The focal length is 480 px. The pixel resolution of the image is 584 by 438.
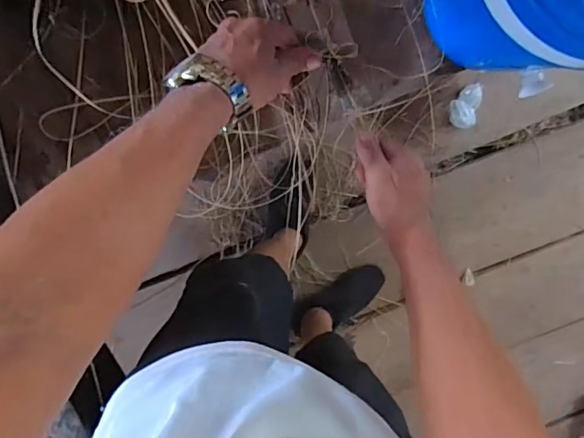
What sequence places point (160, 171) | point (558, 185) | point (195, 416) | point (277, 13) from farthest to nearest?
point (558, 185)
point (277, 13)
point (195, 416)
point (160, 171)

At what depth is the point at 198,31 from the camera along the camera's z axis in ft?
1.65

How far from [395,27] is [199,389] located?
409 millimetres

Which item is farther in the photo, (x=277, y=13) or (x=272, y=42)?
(x=277, y=13)

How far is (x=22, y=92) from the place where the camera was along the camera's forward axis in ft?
1.74

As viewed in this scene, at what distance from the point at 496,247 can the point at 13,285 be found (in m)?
1.19

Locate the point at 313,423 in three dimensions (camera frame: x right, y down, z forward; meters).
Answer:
(0.018, 0.157, 0.372)

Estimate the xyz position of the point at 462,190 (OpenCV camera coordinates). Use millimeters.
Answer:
(462, -76, 1229)

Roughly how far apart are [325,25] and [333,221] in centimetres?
78.1

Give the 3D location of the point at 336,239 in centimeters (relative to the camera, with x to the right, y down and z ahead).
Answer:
(11.9, 5.2, 124.7)

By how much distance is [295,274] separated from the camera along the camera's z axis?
1294mm

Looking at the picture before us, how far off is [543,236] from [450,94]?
462mm

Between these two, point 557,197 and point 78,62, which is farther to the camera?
point 557,197

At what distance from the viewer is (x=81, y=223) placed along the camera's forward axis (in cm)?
28.3

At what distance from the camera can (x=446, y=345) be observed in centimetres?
35.4

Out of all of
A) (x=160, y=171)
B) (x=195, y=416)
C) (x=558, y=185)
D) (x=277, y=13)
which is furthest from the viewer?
(x=558, y=185)

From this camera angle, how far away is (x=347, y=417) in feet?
1.29

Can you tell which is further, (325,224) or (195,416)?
(325,224)

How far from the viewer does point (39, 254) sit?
26.2 centimetres

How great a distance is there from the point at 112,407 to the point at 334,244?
81.7cm

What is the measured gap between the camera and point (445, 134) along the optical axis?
116.8cm

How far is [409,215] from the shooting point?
0.43m

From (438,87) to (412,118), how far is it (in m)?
0.10
